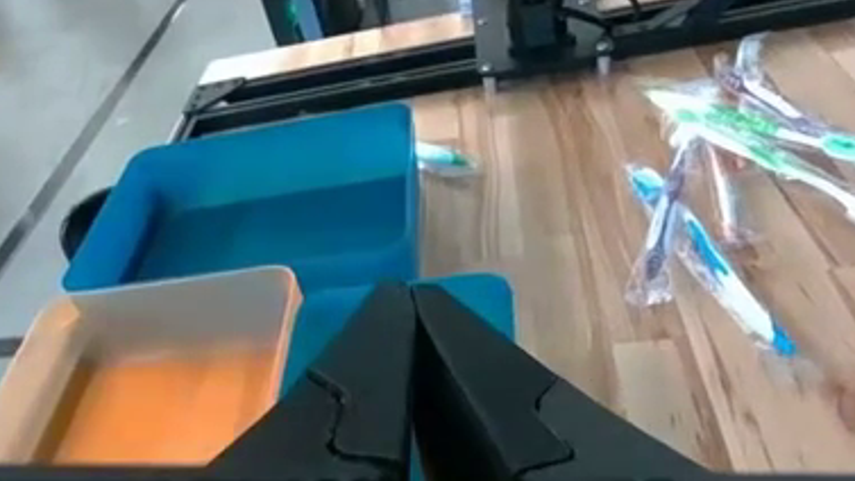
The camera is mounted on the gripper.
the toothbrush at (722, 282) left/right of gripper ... right
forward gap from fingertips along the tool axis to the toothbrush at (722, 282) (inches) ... 12.3
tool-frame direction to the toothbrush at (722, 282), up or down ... down
